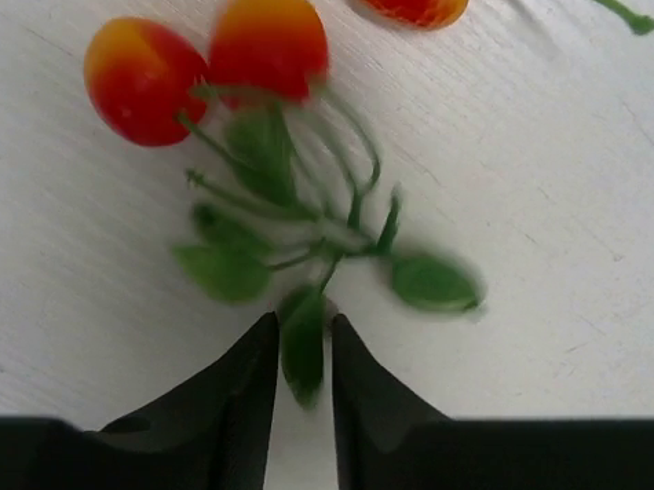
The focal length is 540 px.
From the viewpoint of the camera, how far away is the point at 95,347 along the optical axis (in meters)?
0.149

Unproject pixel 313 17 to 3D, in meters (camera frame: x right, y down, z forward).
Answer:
(-0.003, -0.047, 0.112)

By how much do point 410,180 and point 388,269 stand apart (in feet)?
0.080

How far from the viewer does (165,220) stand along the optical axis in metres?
0.134

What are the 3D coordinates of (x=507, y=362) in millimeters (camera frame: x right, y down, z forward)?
(52, 34, 155)

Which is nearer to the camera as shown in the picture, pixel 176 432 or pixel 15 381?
pixel 176 432

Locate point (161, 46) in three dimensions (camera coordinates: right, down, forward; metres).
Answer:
(-0.033, -0.040, 0.110)

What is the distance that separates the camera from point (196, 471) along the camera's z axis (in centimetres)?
7.7

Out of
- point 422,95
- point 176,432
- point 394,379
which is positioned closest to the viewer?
point 176,432

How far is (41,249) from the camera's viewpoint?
136 millimetres

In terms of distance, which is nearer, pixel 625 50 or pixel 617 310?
pixel 625 50

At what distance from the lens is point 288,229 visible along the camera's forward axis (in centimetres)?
13.5

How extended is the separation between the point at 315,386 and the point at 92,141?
0.287ft

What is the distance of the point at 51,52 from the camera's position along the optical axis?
0.382 ft

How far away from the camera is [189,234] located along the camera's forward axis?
0.443ft

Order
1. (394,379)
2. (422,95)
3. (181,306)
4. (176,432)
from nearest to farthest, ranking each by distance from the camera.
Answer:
(176,432)
(394,379)
(422,95)
(181,306)

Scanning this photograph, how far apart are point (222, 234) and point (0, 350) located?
0.075m

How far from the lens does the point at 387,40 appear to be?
4.61 inches

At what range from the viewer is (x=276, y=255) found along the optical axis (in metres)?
0.138

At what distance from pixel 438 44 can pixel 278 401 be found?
0.345 ft

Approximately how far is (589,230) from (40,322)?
0.486 feet

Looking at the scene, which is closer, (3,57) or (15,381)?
(3,57)
